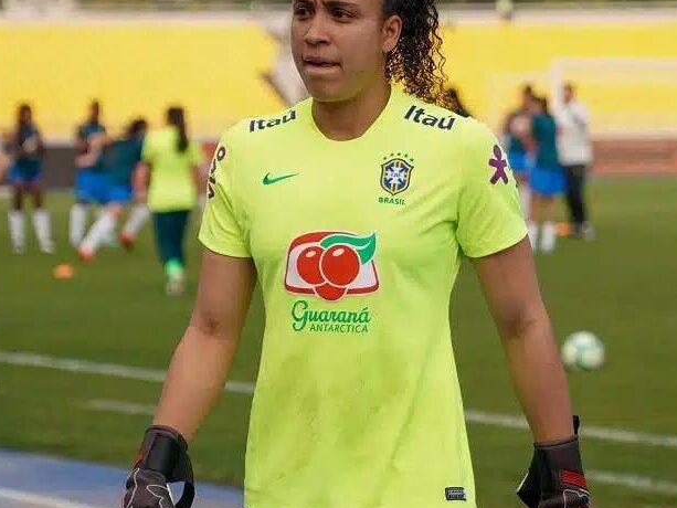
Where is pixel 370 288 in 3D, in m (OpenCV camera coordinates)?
(0.06, 0.07, 3.97)

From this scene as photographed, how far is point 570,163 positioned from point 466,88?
36207 mm

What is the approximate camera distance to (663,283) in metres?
22.0

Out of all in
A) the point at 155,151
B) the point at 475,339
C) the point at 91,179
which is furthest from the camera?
the point at 91,179

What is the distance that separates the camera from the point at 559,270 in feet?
78.1

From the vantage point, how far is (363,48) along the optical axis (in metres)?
4.00

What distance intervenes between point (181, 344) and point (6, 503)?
5945 mm

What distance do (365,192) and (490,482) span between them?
6457mm

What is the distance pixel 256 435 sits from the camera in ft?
13.6

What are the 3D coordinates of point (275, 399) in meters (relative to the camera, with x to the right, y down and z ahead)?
(-0.12, 0.29, 4.09)

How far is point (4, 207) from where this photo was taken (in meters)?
40.7

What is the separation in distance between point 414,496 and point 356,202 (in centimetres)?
58

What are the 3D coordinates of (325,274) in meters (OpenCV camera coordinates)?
(-0.03, 0.04, 3.97)

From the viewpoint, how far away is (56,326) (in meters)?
18.1

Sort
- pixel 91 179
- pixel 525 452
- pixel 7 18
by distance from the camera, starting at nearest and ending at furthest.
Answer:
pixel 525 452
pixel 91 179
pixel 7 18

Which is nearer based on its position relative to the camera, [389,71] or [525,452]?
[389,71]

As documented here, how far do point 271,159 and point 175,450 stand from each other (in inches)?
24.0

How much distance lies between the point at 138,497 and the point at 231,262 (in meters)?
0.50

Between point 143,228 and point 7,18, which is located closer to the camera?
point 143,228

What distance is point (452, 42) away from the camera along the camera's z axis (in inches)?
2560

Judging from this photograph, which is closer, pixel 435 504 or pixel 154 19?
pixel 435 504

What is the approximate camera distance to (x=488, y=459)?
10.9 metres

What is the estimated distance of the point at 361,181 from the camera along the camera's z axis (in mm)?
3982
